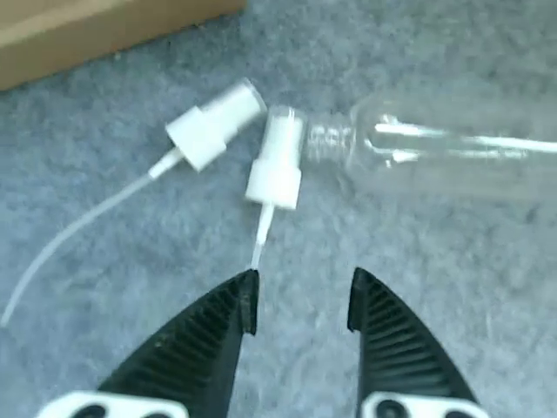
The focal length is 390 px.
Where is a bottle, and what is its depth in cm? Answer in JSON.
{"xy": [449, 145], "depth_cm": 18.6}
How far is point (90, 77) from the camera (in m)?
0.181
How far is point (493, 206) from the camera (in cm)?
18.8
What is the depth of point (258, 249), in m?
0.185
